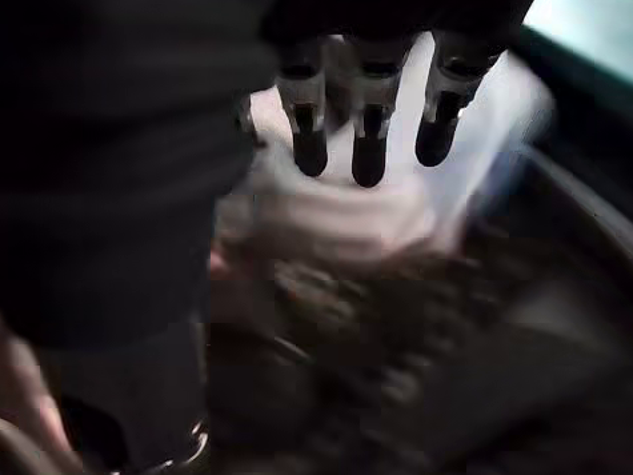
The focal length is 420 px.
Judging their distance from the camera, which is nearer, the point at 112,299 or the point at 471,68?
the point at 112,299

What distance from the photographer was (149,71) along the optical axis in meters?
0.050

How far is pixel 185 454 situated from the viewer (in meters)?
0.084

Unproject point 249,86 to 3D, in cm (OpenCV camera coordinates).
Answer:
(-0.9, -2.1, 6.3)

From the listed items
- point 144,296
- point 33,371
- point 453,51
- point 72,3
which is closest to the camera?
point 72,3

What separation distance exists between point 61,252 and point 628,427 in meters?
0.210

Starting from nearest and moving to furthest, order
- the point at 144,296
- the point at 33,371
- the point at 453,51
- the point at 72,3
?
1. the point at 72,3
2. the point at 144,296
3. the point at 453,51
4. the point at 33,371

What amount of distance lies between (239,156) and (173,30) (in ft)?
0.067

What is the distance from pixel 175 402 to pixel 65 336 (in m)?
0.024

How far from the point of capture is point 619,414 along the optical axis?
0.554ft

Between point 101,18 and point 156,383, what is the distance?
0.056m

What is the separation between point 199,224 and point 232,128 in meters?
0.015

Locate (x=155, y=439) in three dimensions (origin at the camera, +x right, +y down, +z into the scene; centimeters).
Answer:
(-3.2, 4.0, 8.0)

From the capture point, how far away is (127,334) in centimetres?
6.7

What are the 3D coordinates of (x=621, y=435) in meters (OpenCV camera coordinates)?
(0.125, 0.081, 0.166)

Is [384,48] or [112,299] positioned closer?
[112,299]

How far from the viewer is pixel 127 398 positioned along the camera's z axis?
0.073m

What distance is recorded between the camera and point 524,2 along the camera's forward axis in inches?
3.32

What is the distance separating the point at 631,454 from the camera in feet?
0.530

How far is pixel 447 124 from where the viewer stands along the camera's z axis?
0.144 meters

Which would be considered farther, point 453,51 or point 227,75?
point 453,51

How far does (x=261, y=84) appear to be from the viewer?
0.212ft
